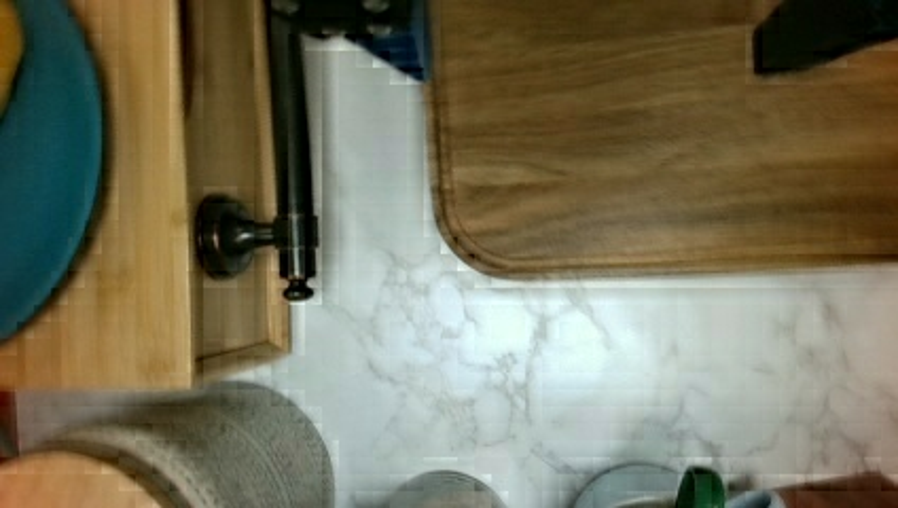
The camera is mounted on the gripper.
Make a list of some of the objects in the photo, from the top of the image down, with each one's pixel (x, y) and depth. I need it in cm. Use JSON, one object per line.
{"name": "yellow fruit", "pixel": [11, 34], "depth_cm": 33.4}
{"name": "wooden drawer box", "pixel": [187, 104], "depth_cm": 36.2}
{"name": "blue plate", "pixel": [51, 123], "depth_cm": 34.1}
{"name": "wooden cutting board", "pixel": [568, 136], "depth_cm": 42.1}
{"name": "gray stone canister", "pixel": [223, 445], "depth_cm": 36.7}

